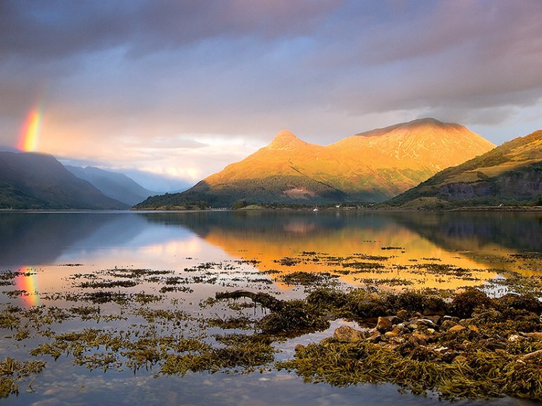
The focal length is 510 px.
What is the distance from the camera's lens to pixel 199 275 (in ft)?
153

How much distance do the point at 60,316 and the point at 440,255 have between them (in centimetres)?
5032

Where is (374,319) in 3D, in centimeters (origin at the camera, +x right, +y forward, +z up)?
(497, 2807, -620)

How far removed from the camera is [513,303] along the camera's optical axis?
2986 cm

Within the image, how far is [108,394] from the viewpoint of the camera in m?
16.2

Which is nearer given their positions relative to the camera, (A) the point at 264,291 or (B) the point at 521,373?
(B) the point at 521,373

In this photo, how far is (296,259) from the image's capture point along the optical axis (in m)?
60.9

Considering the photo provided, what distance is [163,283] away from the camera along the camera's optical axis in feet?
133

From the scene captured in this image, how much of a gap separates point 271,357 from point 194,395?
17.4ft

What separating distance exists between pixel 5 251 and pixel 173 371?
56823 millimetres

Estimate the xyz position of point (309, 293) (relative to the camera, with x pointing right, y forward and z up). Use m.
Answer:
(1.99, 34.07, -5.96)

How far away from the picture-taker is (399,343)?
74.0ft

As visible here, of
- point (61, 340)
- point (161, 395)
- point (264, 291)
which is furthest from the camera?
point (264, 291)

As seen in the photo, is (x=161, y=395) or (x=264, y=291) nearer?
(x=161, y=395)

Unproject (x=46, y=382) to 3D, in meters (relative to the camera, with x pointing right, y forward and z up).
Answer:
(-8.06, 16.89, -6.39)

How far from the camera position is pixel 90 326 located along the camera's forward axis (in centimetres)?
2526

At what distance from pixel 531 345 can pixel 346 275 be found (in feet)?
83.0

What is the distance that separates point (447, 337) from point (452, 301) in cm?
698

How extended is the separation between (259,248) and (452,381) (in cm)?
5841

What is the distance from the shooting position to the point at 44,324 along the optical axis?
24951 millimetres

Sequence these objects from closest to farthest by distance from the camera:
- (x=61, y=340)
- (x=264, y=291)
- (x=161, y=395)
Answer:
(x=161, y=395)
(x=61, y=340)
(x=264, y=291)

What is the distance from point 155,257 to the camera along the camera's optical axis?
6266 centimetres
